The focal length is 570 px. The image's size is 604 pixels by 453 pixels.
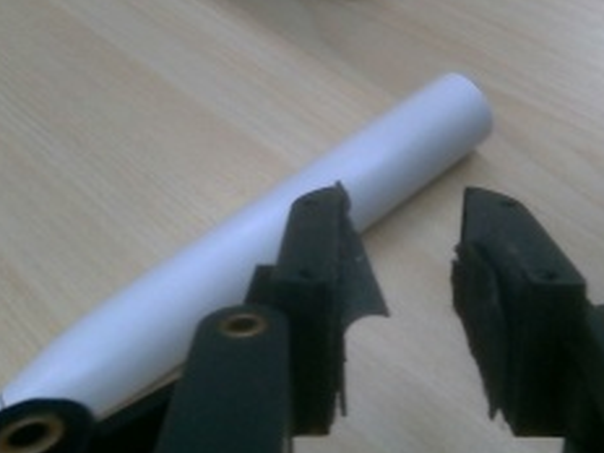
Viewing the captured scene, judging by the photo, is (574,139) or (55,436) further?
(574,139)

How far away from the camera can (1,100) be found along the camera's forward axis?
0.224 metres

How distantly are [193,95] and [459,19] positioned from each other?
10.9cm

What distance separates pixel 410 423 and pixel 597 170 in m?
0.101

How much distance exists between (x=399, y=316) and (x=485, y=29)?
125mm

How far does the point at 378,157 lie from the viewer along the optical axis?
0.161 metres

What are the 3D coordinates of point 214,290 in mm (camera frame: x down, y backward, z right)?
(17, -152, -22)

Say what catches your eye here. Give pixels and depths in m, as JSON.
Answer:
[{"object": "rod", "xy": [227, 256], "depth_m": 0.154}]

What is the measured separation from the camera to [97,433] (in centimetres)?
6.5

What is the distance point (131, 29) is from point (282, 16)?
63 millimetres

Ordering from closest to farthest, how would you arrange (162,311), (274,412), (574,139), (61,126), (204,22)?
1. (274,412)
2. (162,311)
3. (574,139)
4. (61,126)
5. (204,22)

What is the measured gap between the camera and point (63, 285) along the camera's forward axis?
178 mm

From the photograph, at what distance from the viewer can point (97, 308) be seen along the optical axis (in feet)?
0.503

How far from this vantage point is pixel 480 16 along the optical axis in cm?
21.8

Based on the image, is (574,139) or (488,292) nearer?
(488,292)

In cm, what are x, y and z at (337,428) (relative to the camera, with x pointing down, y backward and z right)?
(5.1, -14.6, 0.9)

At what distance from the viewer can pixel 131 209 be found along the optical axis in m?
0.190

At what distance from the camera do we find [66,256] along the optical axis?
18.3cm
